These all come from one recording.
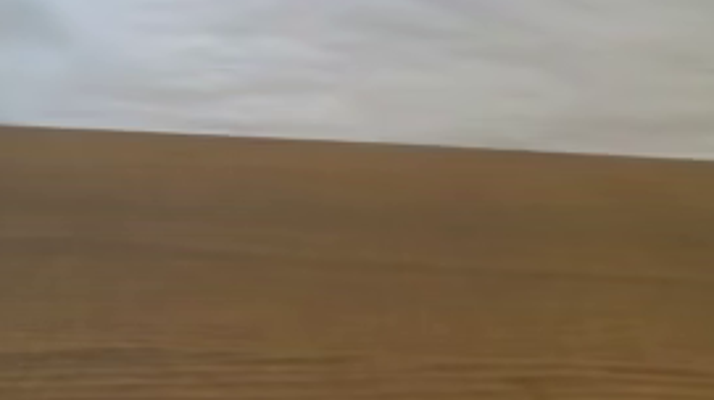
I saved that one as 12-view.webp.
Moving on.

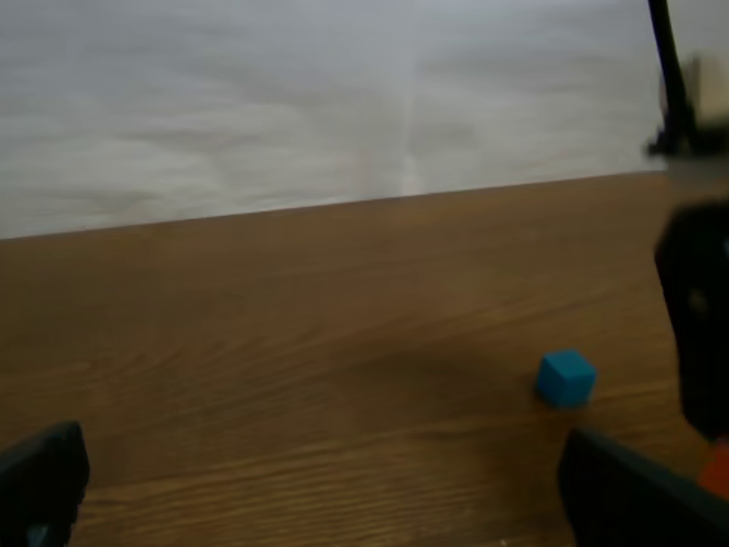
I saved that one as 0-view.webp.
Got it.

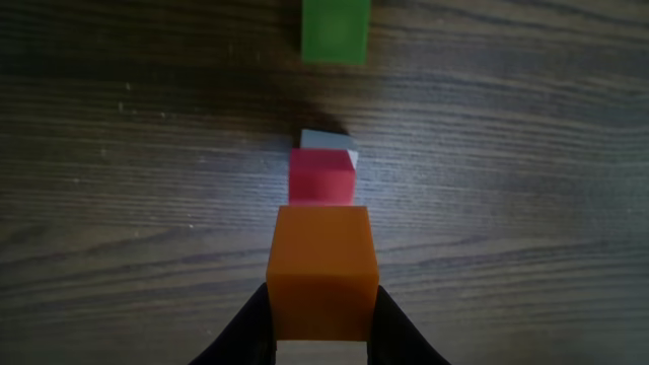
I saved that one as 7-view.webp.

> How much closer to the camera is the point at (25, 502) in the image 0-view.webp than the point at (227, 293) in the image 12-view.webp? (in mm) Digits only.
382
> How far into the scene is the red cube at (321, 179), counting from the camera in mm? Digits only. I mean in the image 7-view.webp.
126
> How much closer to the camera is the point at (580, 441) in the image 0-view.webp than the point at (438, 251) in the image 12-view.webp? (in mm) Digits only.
431
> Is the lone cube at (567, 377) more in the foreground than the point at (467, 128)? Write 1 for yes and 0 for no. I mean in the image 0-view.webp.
1
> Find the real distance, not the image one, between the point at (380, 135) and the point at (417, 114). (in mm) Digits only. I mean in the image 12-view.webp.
31
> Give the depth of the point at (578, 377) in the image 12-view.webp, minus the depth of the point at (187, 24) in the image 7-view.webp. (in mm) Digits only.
275
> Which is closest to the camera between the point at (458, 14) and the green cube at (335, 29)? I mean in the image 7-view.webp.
green cube at (335, 29)
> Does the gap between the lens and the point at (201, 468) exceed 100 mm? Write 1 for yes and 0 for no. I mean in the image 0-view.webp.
1
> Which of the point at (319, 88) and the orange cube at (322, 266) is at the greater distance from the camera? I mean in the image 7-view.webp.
point at (319, 88)
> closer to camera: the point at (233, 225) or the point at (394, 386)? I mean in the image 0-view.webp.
point at (394, 386)
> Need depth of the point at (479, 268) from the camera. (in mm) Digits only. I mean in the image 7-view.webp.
209
